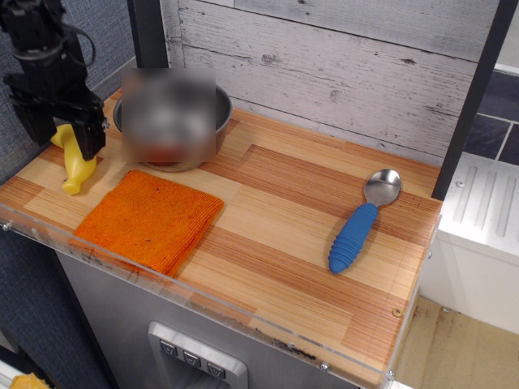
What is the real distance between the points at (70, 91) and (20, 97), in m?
0.05
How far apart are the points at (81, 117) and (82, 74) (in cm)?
4.3
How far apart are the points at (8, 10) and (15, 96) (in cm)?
10.1
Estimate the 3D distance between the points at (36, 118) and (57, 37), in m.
0.09
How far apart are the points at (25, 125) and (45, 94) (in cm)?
5.6
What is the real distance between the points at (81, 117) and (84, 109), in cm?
0.9
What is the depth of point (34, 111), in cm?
45.9
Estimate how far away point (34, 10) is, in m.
0.37
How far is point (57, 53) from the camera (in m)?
0.41
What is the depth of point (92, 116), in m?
0.43
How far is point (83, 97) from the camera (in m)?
0.43
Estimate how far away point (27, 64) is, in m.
0.41
